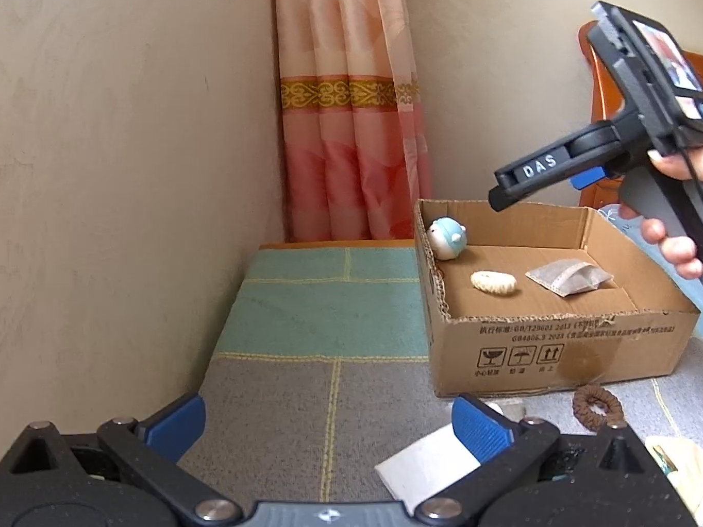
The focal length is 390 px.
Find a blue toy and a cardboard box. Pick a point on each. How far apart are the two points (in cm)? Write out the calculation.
Blue toy: at (448, 238), depth ≈ 40.7 cm
Cardboard box: at (559, 341), depth ≈ 24.5 cm
Offset across the image ≈ 10.8 cm
Depth offset = 40.7 - 24.5 = 16.2 cm
Distance = sqrt(offset across the image^2 + depth offset^2) = sqrt(10.8^2 + 16.2^2) = 19.5 cm
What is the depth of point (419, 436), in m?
0.260
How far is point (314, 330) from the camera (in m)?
0.366
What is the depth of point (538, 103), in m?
0.976
